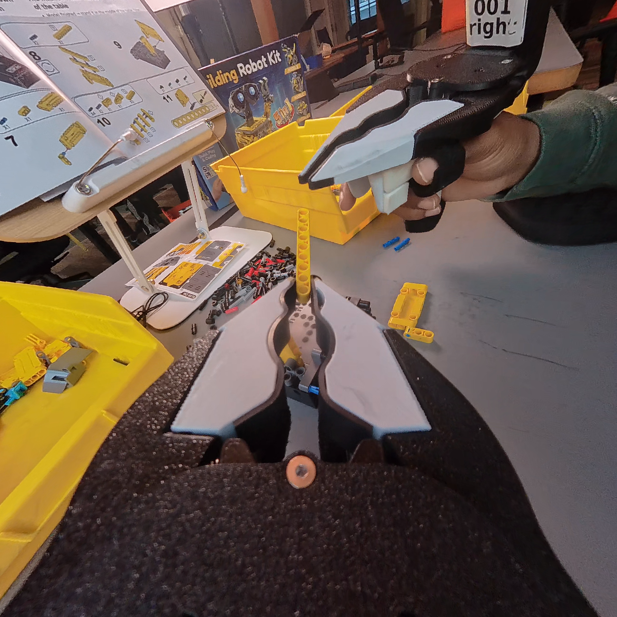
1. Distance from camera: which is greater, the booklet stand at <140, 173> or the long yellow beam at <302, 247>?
The booklet stand
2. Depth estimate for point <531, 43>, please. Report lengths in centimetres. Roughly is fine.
17 cm
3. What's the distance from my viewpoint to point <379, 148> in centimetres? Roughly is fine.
15 cm
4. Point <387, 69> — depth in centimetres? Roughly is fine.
101 cm
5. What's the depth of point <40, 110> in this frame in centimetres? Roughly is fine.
21 cm
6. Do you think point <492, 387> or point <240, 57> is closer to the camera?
Point <492, 387>
